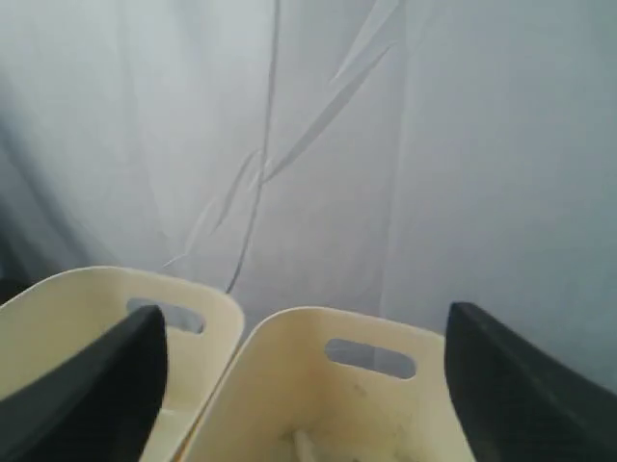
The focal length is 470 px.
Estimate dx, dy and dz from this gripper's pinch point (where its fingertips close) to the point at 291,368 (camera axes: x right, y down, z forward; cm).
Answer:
(-1.2, 9.8, 27.4)

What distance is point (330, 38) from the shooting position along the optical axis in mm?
445

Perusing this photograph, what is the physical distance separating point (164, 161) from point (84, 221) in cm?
18.9

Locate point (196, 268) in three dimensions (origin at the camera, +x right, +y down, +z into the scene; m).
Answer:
(-0.144, 0.074, 0.618)

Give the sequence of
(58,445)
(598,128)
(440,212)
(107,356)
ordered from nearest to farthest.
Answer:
(58,445) → (107,356) → (598,128) → (440,212)

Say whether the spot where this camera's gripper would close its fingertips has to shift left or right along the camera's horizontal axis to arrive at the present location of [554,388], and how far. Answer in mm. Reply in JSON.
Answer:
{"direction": "right", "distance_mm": 41}

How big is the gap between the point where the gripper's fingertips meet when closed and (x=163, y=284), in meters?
0.329

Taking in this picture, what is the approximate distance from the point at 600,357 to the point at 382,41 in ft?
1.305

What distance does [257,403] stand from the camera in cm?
36.5

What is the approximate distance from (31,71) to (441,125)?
0.481 m

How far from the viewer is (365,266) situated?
541mm

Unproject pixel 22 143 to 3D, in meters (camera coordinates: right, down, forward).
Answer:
(-0.392, -0.093, 0.662)

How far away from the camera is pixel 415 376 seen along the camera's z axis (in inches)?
15.41

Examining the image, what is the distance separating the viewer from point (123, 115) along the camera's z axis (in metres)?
0.552

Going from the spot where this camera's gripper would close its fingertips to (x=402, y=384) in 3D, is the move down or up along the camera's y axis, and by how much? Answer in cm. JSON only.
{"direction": "down", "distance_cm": 11.3}

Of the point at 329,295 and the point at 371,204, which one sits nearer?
the point at 371,204

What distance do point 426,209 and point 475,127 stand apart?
0.095 m

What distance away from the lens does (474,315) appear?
10.8 centimetres

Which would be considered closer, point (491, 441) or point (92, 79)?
point (491, 441)

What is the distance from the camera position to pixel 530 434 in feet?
0.260

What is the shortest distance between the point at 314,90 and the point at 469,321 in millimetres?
395

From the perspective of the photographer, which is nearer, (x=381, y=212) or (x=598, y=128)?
(x=598, y=128)

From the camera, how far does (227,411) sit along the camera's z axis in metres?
0.308

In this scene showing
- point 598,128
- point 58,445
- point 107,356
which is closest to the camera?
point 58,445

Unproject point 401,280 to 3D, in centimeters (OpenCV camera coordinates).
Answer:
(10.6, 7.8, 53.5)

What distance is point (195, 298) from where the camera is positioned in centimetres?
41.4

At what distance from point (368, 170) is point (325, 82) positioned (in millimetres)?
99
